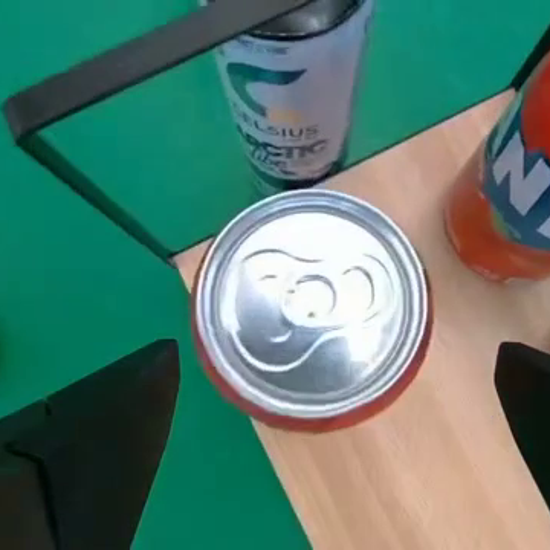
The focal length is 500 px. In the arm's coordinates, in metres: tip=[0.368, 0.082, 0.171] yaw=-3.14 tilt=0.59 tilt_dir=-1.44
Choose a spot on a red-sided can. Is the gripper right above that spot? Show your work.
Red-sided can: pixel (312, 310)
Where the gripper would land: (343, 362)
Error right in the image: about -0.007 m
Error up in the image: about 0.012 m
Image right, in the arm's axes = (cos(yaw), sin(yaw)) = (cos(-3.14), sin(-3.14)) = (-1.000, -0.002)
Image up, in the arm's axes = (-sin(yaw), cos(yaw)) = (0.002, -1.000)
Move = error right * image right + error up * image up = -0.007 * (-1.000, -0.002) + 0.012 * (0.002, -1.000) = (0.007, -0.012) m
Goal = tip + move = (0.368, 0.082) + (0.007, -0.012) = (0.375, 0.070) m
Length of the move = sqrt(0.007^2 + (-0.012)^2) = 0.014 m
Lined up (within 0.02 m)? 0.014 < 0.02, so yes
